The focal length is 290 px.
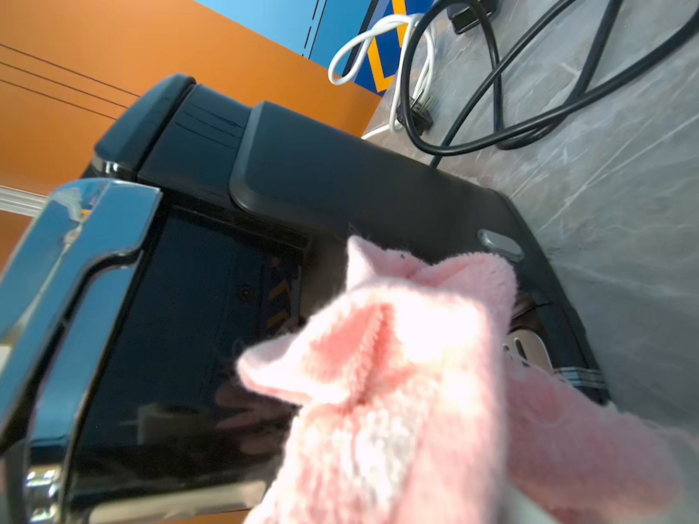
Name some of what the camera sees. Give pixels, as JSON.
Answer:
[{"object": "fluffy pink cloth", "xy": [410, 363]}]

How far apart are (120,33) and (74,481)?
66.0cm

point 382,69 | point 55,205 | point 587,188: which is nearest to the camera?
point 55,205

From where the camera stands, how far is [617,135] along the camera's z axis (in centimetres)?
16.2

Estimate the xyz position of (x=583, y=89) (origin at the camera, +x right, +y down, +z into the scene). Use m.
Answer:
(0.152, -0.105, 0.180)

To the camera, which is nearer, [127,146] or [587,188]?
[127,146]

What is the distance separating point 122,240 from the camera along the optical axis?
4.13 inches

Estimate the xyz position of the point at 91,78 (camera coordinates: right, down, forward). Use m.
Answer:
(-0.474, -0.316, 0.563)

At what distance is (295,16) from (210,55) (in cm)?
16.7

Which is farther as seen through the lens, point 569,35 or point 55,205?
point 569,35

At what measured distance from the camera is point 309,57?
529 millimetres

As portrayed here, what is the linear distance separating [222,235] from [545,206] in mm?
203

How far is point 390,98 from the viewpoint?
50.8 cm

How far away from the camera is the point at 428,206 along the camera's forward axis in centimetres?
16.7

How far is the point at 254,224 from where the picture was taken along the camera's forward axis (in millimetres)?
131

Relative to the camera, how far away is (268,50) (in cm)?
52.0

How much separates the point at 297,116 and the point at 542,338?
0.593 ft

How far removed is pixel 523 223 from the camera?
0.672 ft
